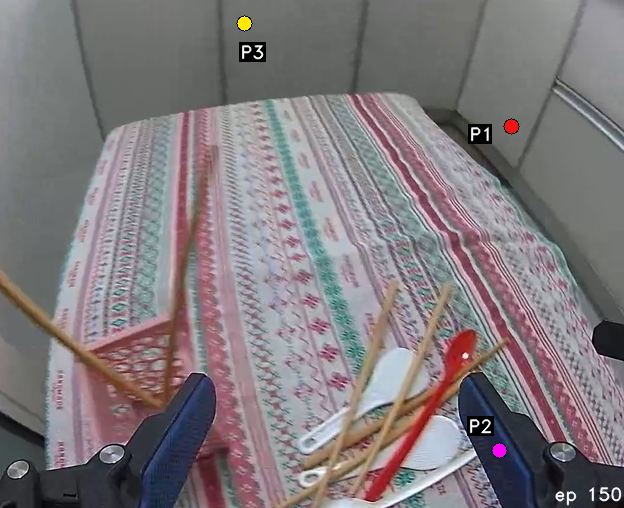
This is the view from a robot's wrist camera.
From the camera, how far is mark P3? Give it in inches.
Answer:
33.3 inches.
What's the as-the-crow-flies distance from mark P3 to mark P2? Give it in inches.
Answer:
41.5 inches.
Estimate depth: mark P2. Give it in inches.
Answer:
3.0 inches.
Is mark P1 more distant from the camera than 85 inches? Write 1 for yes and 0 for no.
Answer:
0
